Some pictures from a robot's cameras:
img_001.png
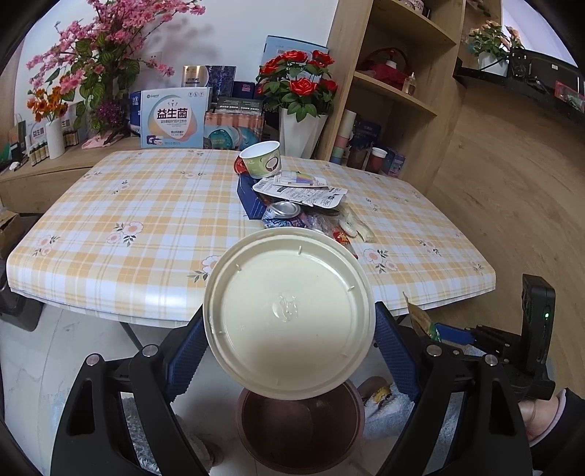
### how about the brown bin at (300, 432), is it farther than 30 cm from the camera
yes

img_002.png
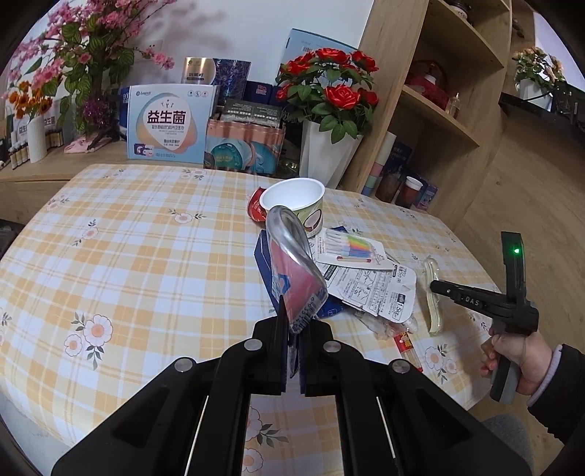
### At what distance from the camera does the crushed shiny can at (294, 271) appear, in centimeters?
8.5 cm

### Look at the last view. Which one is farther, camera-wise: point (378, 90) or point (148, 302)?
point (378, 90)

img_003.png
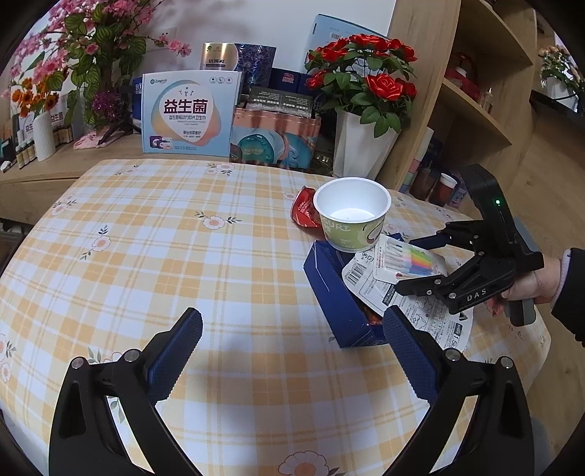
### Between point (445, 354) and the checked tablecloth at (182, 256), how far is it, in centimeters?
26.1 cm

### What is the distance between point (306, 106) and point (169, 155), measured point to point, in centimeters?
40.2 cm

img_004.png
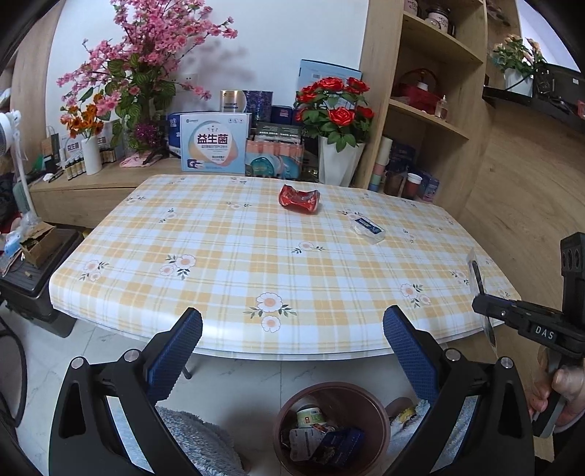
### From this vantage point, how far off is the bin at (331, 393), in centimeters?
48.0 cm

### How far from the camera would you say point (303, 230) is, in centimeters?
50.9 cm

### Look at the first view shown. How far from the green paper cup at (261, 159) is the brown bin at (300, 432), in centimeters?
71.3 cm

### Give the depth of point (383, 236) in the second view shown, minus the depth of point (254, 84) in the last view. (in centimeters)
-37.7 cm

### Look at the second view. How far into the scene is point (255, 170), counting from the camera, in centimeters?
55.5 cm

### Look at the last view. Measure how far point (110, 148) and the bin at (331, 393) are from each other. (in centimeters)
146.7 cm

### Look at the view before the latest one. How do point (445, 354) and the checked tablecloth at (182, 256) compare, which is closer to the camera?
point (445, 354)

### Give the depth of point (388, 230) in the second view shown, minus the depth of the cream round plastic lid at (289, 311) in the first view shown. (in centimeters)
39.9 cm

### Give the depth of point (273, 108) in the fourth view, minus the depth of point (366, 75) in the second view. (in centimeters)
41.9 cm

